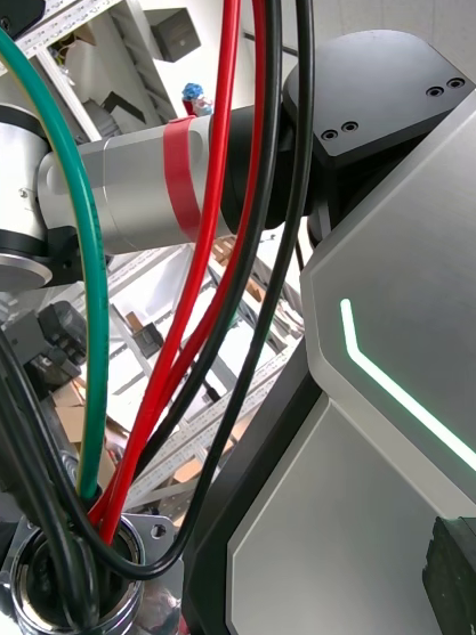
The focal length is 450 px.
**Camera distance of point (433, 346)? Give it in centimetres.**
14.1 centimetres

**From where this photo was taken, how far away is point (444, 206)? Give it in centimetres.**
15.5 centimetres

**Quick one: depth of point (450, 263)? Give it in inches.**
5.8 inches

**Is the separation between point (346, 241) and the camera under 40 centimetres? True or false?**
True

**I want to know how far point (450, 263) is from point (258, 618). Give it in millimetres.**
140 millimetres

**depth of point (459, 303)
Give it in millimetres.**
141 millimetres

